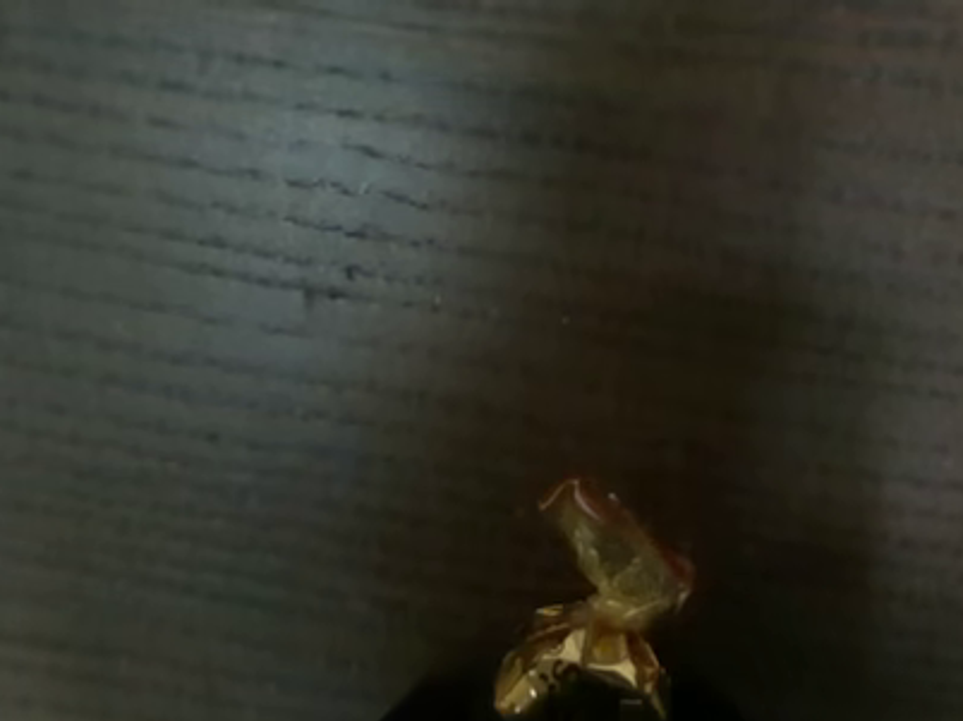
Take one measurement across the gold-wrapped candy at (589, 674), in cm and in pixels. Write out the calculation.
Actual span ~ 1.7 cm
Opposite edges: (502, 664), (664, 683)
Apparent span = sqrt((664 - 502)**2 + (683 - 664)**2) = 163 px
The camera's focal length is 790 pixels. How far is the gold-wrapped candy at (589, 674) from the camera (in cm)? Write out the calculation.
Distance from the camera = focal length * actual span / apparent span = 790 * 1.7 / 163 = 8.2 cm
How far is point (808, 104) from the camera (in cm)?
7.7
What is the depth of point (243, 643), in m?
0.094
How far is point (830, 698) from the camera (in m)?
0.093
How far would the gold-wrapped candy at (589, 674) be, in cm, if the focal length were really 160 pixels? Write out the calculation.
Distance from the camera = focal length * actual span / apparent span = 160 * 1.7 / 163 = 1.7 cm
